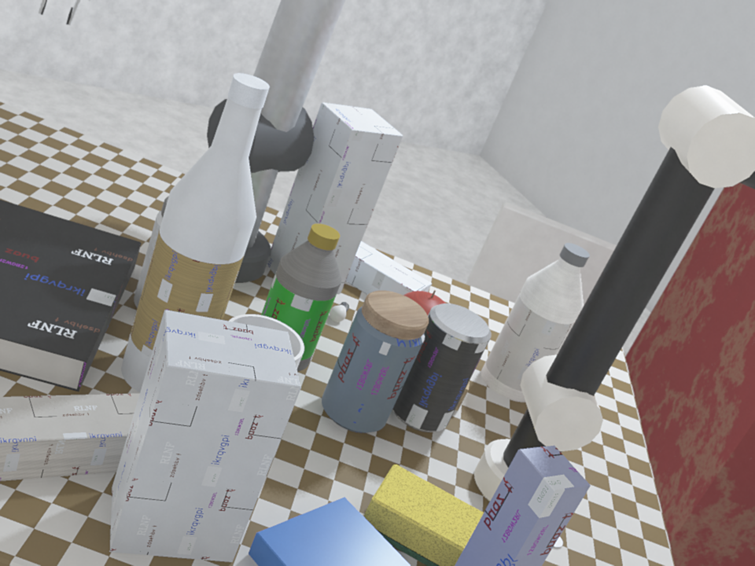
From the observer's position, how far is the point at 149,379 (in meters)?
0.65

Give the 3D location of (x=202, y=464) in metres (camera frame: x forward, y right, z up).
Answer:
(0.643, -0.123, -0.127)

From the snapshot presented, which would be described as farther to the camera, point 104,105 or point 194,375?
point 104,105

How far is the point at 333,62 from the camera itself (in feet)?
12.49

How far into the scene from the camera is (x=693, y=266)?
8.031 ft

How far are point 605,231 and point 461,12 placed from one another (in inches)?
44.64

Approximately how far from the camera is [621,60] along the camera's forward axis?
3690mm

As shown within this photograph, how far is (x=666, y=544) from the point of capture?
0.92 m

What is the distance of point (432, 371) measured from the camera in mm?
906

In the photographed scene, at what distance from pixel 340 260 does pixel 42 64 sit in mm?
2620

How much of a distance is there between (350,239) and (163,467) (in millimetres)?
498

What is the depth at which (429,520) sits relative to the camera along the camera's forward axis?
30.35 inches

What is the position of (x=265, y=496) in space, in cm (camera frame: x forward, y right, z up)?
(77.7, -9.5, -18.1)

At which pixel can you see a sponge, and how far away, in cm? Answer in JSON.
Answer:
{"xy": [421, 518], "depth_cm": 77.0}

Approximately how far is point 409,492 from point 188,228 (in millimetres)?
295

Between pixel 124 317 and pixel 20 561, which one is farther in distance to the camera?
pixel 124 317

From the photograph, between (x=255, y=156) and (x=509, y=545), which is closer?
(x=509, y=545)

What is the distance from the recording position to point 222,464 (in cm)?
64.7
